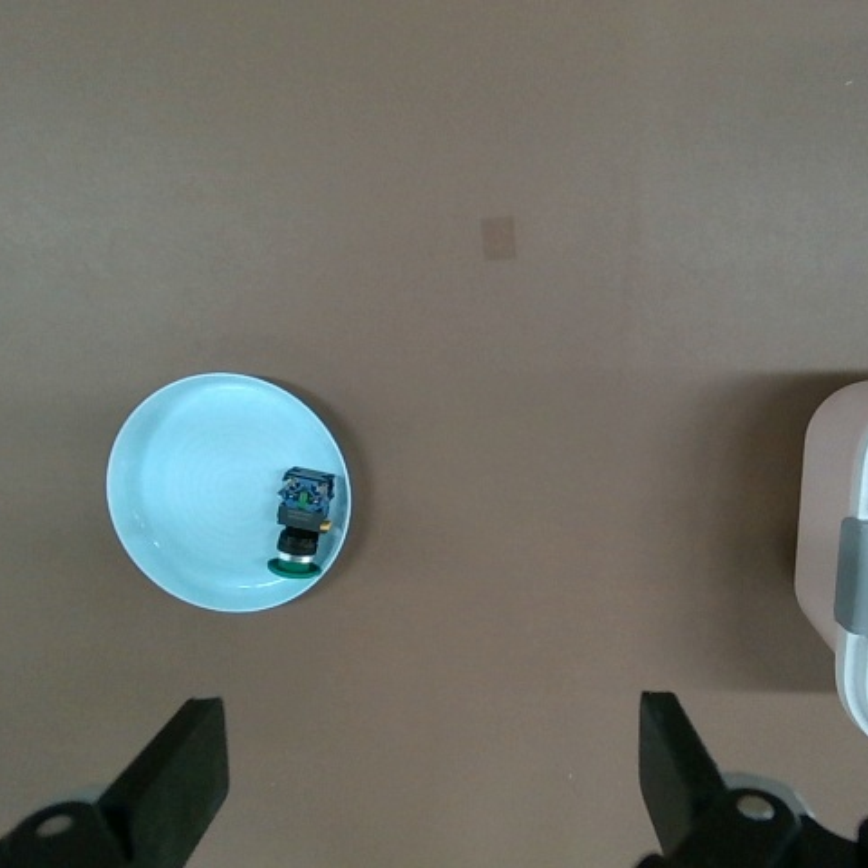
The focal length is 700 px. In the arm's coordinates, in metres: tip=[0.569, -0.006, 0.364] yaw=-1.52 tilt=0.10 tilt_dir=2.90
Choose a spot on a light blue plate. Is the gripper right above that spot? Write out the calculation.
Light blue plate: pixel (205, 452)
Spot straight below the gripper: (482, 431)
Error right in the picture ≈ -0.213 m
Error up in the picture ≈ -0.012 m
Picture right, in the arm's axes = (cos(yaw), sin(yaw)) = (cos(-1.52), sin(-1.52)) = (0.051, -0.999)
Picture up, in the arm's axes = (-sin(yaw), cos(yaw)) = (0.999, 0.051)
Move = error right · picture right + error up · picture up = -0.213 · (0.051, -0.999) + (-0.012) · (0.999, 0.051) = (-0.023, 0.212) m
Target = tip + move = (0.569, -0.006) + (-0.023, 0.212) = (0.546, 0.206) m
Length of the move = √((-0.023)² + 0.212²) = 0.213 m
Lined up (within 0.02 m)? 0.213 ≥ 0.02, so no
